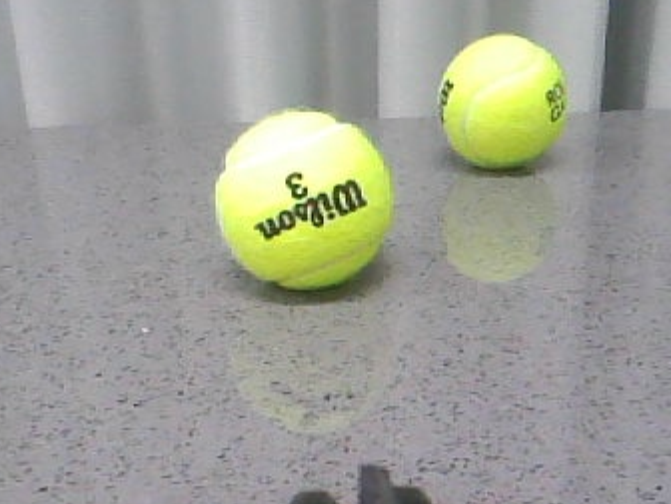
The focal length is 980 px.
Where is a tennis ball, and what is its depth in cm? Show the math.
Pixel: (304, 185)
Edge pixels: (304, 111), (304, 289)
Span in the image = 289 - 111 = 178 px
Real span ≈ 6.5 cm
Depth = focal length * real span / span in the image = 980 * 6.5 / 178 = 35.8 cm
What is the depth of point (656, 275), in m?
0.390
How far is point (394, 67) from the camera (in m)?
0.625
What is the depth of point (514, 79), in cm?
47.4
